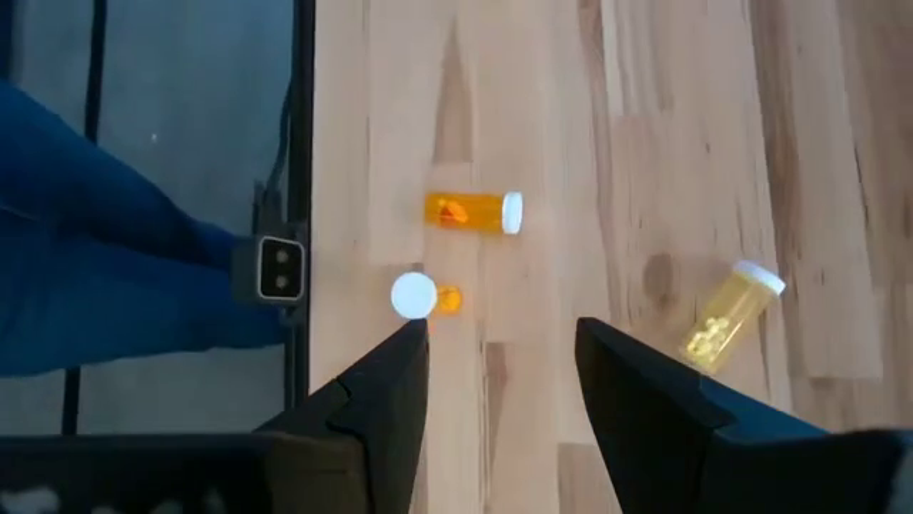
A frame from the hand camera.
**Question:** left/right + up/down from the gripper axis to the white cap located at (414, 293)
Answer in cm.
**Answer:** 4.0 centimetres to the left / 5.6 centimetres down

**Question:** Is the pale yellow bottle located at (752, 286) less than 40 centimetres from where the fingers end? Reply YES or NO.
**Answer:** YES

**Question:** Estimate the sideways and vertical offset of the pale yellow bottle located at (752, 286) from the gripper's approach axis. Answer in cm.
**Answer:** 14.8 centimetres to the right / 4.8 centimetres down

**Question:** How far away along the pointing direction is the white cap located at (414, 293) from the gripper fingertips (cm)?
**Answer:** 14.3 centimetres

